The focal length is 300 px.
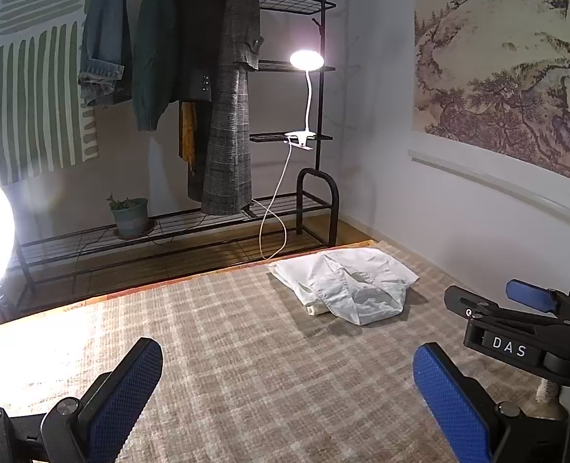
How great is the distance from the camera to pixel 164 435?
29.4 cm

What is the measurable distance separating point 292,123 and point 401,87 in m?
0.622

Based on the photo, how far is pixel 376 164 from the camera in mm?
1506

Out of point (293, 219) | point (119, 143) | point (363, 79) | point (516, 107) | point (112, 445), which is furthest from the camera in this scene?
point (293, 219)

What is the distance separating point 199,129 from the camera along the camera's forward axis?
983mm

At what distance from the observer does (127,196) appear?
1.369m

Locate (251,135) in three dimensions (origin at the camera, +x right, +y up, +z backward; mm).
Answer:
(-137, 398, -1208)

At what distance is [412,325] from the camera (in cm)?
50.1

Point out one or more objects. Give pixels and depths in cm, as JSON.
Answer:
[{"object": "crumpled white shirt", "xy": [347, 283], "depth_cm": 58.6}, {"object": "tan checked blanket", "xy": [234, 364], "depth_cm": 41.5}]

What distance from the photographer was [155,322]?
1.604 ft

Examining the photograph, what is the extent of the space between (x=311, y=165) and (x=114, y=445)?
5.818 feet

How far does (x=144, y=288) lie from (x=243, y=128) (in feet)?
2.011

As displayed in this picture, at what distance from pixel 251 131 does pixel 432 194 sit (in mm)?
942

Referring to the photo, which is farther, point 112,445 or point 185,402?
point 185,402

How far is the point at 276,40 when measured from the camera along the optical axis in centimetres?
135.7

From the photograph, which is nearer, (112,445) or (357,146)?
(112,445)

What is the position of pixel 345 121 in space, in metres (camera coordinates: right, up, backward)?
(0.349, 0.644, -1.666)

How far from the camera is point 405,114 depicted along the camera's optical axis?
1241mm
